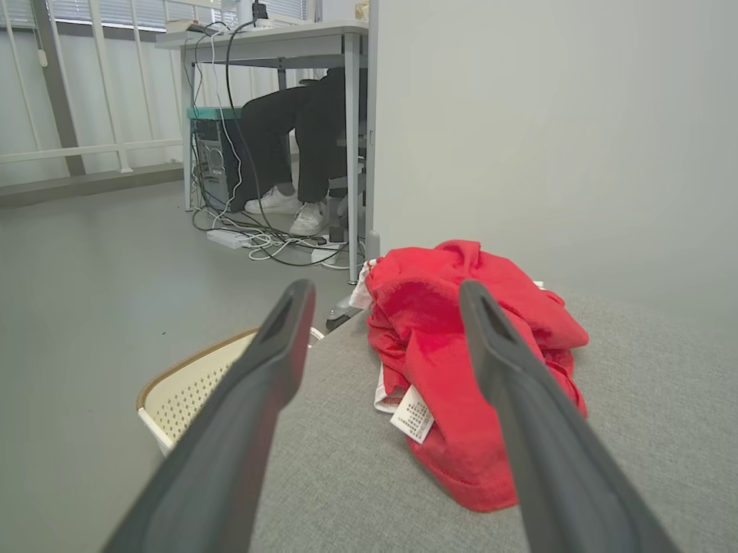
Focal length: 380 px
(1) Is there a white desk in view? (yes/no)
Solution: Yes
